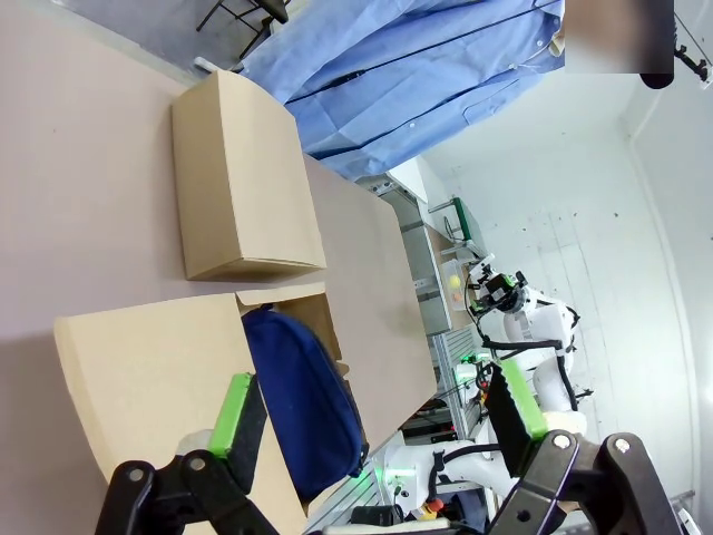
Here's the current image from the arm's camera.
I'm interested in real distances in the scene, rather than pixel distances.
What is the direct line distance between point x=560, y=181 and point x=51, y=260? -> 3.68 metres
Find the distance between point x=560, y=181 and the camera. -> 3.21 metres
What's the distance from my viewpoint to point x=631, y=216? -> 2.89 metres
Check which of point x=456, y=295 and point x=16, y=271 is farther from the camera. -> point x=456, y=295
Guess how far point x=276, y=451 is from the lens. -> 0.36 metres
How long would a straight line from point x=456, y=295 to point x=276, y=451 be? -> 1.98 metres
